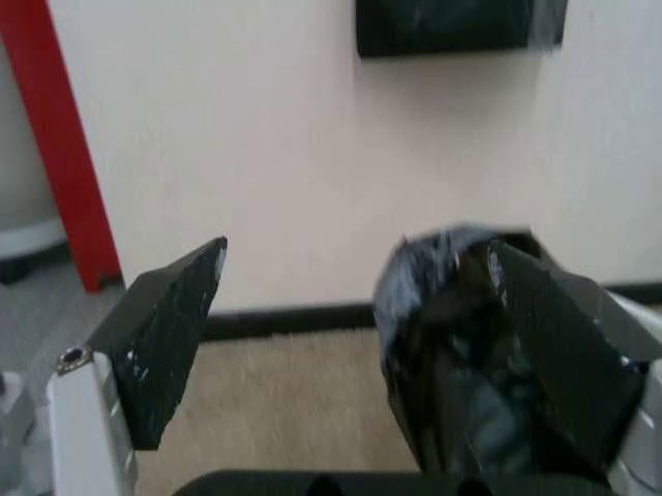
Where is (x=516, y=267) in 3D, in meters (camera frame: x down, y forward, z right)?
(0.004, 0.105, 0.059)

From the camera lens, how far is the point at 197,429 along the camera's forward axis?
1.746 ft

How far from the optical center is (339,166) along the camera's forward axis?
562 mm

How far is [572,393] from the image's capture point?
3.26 inches

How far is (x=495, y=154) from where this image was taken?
580 mm

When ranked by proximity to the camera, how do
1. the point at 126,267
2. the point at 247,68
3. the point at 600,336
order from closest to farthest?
the point at 600,336 → the point at 247,68 → the point at 126,267

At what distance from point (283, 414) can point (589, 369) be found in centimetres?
52.8

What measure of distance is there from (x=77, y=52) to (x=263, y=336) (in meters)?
0.451

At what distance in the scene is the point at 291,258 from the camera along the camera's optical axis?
62.2 cm

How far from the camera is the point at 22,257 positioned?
0.817m

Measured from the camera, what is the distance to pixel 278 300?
0.657 m

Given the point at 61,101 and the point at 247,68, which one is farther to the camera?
the point at 61,101

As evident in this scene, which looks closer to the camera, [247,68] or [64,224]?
[247,68]

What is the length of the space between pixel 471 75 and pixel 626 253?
1.599ft

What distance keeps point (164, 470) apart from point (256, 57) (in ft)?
1.551

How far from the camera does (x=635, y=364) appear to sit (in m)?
0.069

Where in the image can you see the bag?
(455, 342)

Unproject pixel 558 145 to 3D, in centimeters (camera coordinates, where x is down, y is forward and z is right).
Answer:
(-14.1, 58.4, 40.3)
